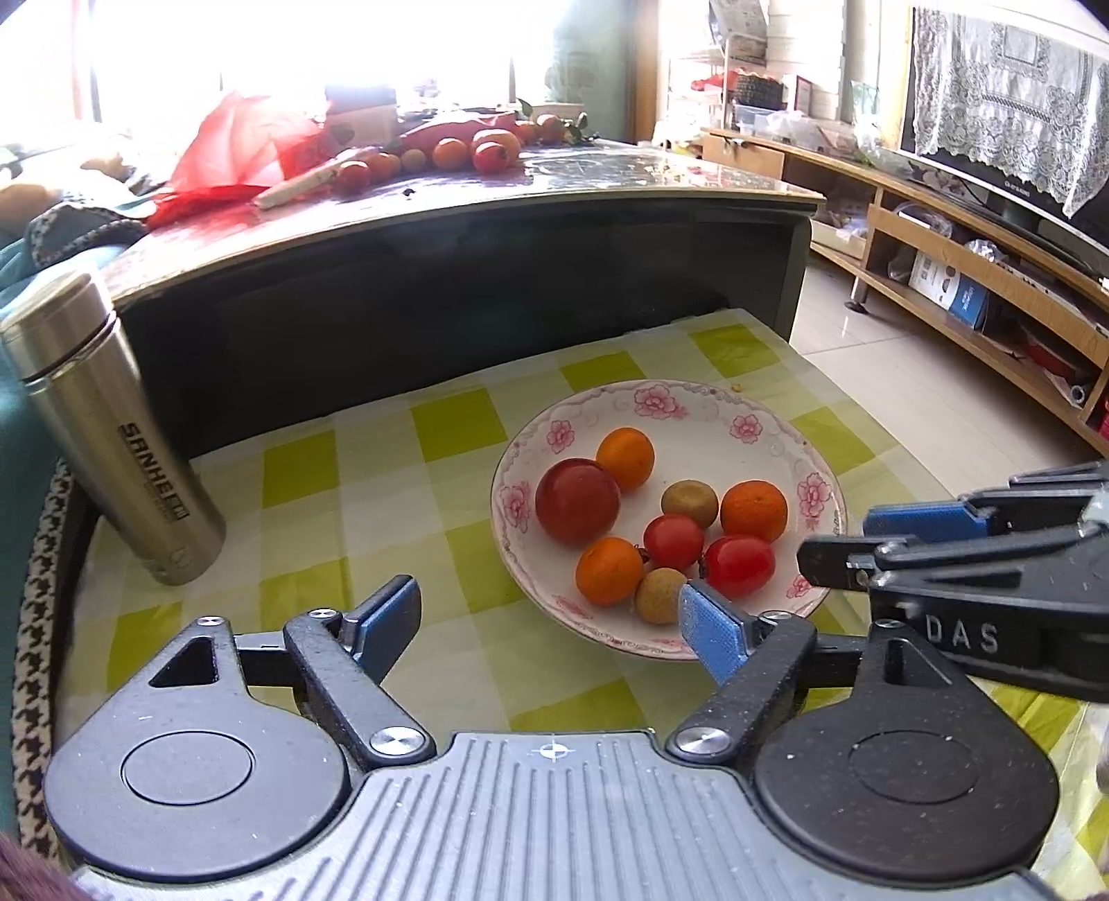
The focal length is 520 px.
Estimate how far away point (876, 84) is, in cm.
107.4
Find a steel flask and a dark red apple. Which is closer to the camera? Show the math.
Steel flask: pixel (115, 444), depth ≈ 18.8 cm
Dark red apple: pixel (577, 501), depth ≈ 24.6 cm
Comparison: 18.8 < 24.6
Closer: steel flask
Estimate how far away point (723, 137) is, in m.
1.49
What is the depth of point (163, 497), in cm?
22.2
